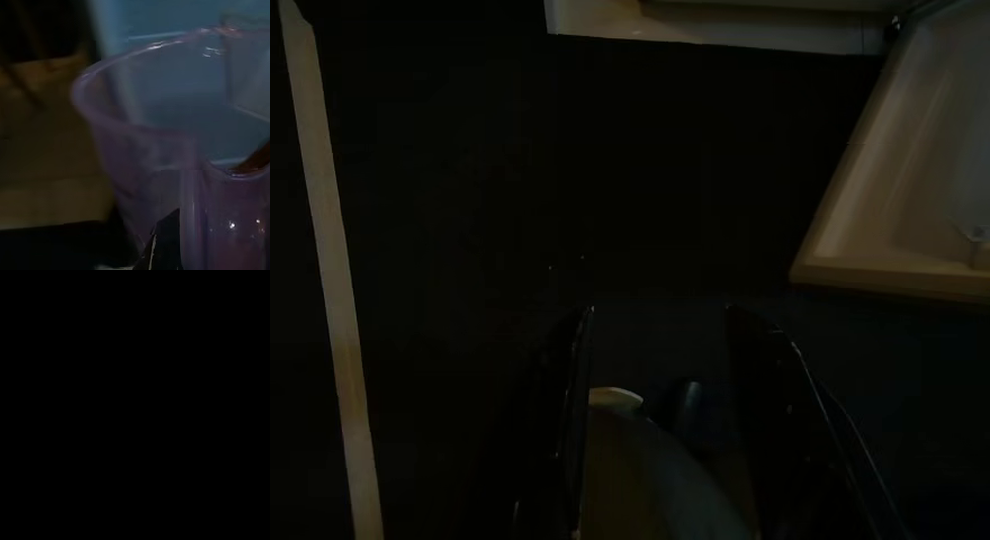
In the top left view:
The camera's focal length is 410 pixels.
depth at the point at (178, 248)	0.076 meters
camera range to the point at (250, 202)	0.081 meters
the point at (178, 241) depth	0.077 meters
